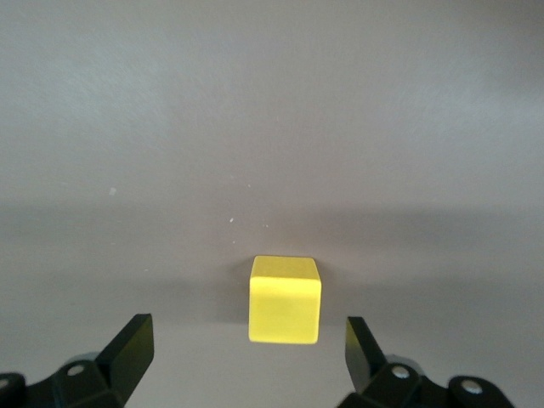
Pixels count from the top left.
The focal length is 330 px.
Q: Test: the yellow block at x=284, y=282 width greater than 4 in?
A: no
Q: Looking at this photo, what's the depth of the yellow block at x=284, y=282? No need to be exact.
A: 9 in
